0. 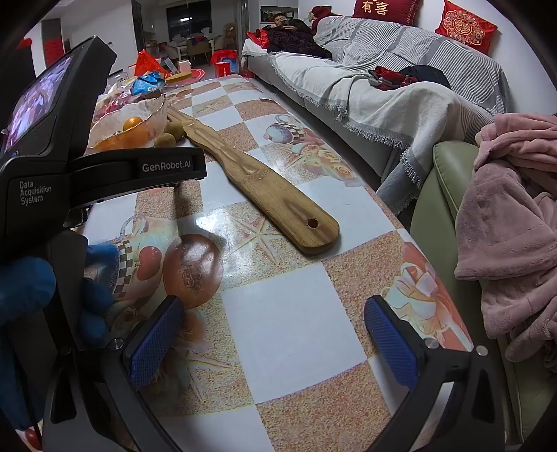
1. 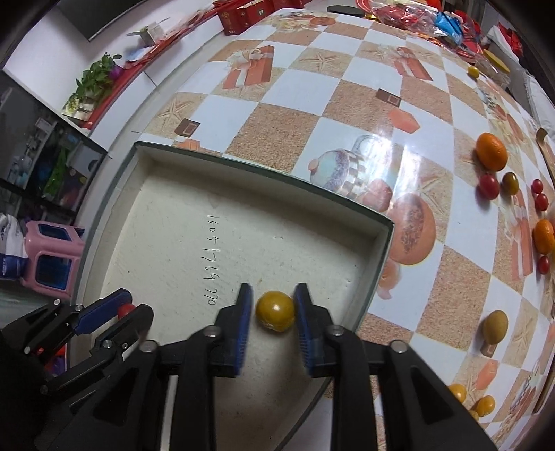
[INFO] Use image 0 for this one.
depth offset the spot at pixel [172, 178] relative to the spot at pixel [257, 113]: -140 millimetres
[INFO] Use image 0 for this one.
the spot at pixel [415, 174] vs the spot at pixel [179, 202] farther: the spot at pixel [415, 174]
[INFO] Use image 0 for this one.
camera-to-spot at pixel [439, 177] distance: 441 millimetres
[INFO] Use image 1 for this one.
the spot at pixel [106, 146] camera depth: 956 millimetres
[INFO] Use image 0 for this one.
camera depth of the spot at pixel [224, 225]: 148 millimetres
